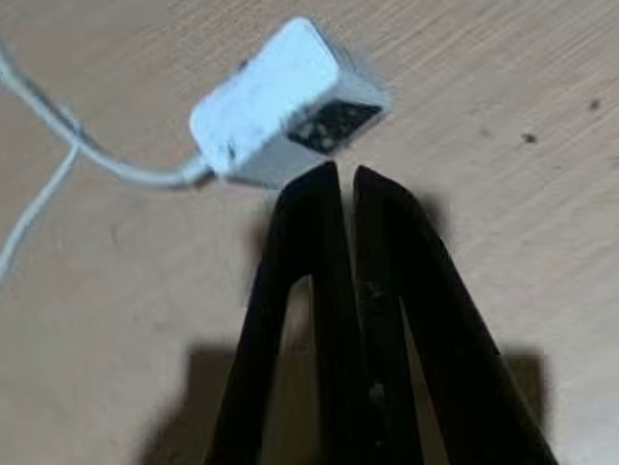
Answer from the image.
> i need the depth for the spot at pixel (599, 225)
36.5 centimeters
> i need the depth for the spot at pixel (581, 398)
34.2 centimeters
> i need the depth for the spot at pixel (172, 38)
44.3 centimeters
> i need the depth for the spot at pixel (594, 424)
33.7 centimeters
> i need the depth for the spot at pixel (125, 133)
43.1 centimeters
